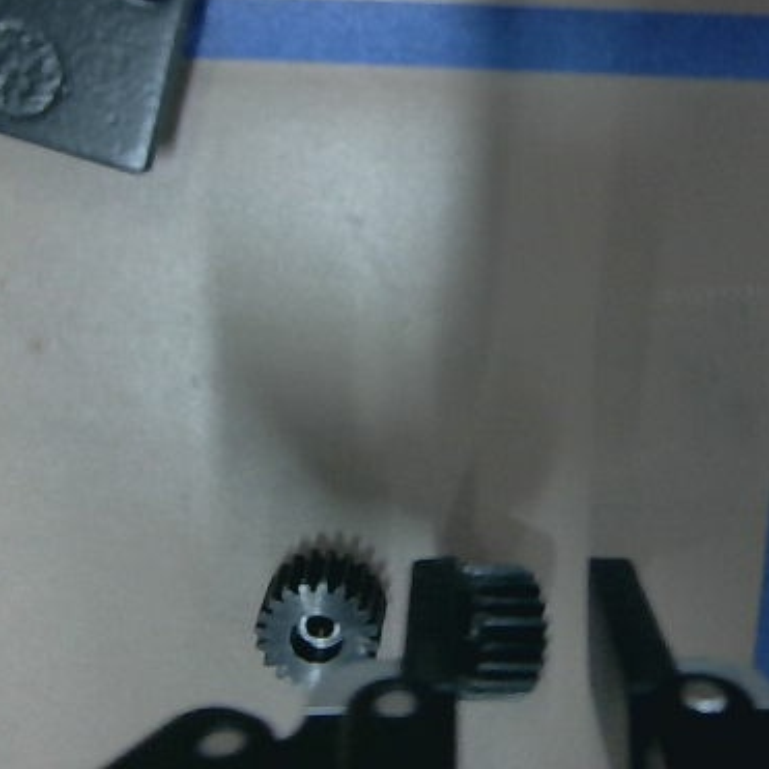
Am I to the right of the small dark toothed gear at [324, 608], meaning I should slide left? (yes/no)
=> yes
